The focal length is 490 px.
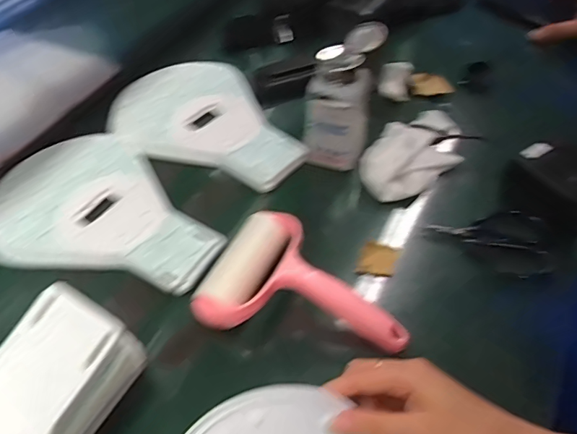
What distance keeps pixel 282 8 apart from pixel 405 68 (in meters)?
0.253

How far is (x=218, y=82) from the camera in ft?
2.104

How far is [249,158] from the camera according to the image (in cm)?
55.5

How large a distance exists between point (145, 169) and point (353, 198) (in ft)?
0.846

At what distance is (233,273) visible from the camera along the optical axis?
1.375ft

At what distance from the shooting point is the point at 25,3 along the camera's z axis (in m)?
0.744

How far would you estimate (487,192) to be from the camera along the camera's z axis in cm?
51.2

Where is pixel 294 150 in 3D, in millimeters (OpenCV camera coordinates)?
(7, -77, 560)

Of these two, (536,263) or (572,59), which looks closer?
(536,263)

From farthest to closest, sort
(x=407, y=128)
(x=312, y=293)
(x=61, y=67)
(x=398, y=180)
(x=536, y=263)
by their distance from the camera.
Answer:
(x=61, y=67)
(x=407, y=128)
(x=398, y=180)
(x=536, y=263)
(x=312, y=293)

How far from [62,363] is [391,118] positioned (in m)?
0.442

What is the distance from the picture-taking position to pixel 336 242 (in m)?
0.675

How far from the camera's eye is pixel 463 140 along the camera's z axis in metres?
0.548

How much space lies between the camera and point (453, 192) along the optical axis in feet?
1.721

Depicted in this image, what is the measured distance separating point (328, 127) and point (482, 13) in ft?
1.396

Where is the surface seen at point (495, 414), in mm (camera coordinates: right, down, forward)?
(138, 131, 325)

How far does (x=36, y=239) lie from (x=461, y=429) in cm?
42.8

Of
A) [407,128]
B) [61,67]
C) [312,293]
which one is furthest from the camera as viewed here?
[61,67]

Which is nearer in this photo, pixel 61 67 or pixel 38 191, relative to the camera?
pixel 38 191

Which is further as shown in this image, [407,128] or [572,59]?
[572,59]

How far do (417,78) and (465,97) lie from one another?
6.5 centimetres

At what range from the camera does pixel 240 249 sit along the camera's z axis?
43.4 centimetres

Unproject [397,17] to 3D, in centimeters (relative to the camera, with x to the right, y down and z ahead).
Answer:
(22.5, -41.1, 100.3)
